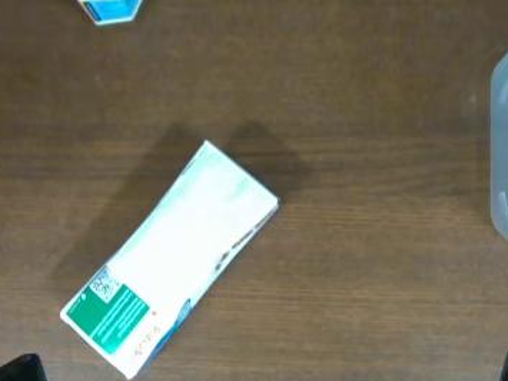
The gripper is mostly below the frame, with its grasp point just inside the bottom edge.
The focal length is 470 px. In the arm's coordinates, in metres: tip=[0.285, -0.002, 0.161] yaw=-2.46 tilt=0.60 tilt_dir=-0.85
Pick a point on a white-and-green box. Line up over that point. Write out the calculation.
White-and-green box: pixel (135, 302)
Where the gripper would land: (281, 316)
Offset right in the picture ≈ -0.073 m
Offset up in the picture ≈ 0.007 m
Picture right, in the arm's axes = (cos(yaw), sin(yaw)) = (cos(-2.46), sin(-2.46)) = (-0.777, -0.630)
Picture up, in the arm's axes = (-sin(yaw), cos(yaw)) = (0.630, -0.777)
Move = offset right · picture right + offset up · picture up = -0.073 · (-0.777, -0.630) + 0.007 · (0.630, -0.777) = (0.061, 0.041) m
Goal = tip + move = (0.285, -0.002) + (0.061, 0.041) = (0.346, 0.039) m
Length of the move = √(0.061² + 0.041²) = 0.073 m
Already lined up (within 0.02 m)? 0.073 ≥ 0.02, so no
